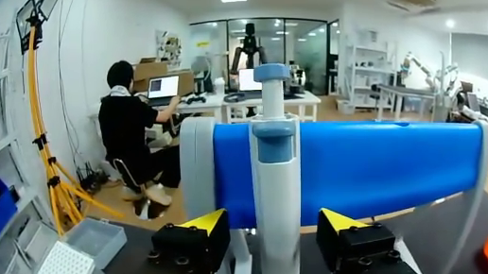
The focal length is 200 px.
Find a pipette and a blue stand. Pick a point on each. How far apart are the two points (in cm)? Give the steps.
Pipette: pixel (276, 183), depth ≈ 8.9 cm
Blue stand: pixel (386, 168), depth ≈ 12.2 cm
Difference across the image ≈ 7.7 cm
Depth difference = 12.2 - 8.9 = 3.3 cm
Straight-line distance = sqrt(difference across the image^2 + depth difference^2) = sqrt(7.7^2 + 3.3^2) = 8.4 cm
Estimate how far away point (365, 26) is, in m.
3.758
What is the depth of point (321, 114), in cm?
385.6
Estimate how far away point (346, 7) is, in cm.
363.8
